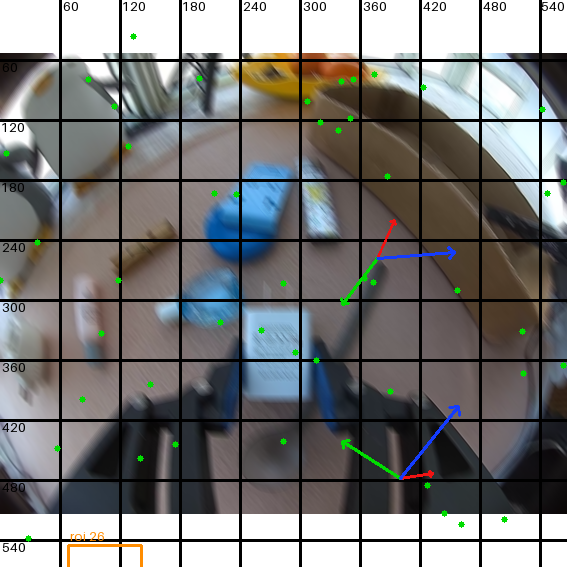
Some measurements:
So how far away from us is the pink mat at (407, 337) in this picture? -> 4.9 inches
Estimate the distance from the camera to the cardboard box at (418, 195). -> 4.5 inches
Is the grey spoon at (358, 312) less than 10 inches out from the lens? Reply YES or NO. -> YES
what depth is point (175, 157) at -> 7.2 inches
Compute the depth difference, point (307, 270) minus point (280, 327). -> 1.4 inches
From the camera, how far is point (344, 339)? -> 4.9 inches
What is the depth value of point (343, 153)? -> 5.9 inches
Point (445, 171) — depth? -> 7.0 inches
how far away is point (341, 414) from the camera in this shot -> 2.5 inches
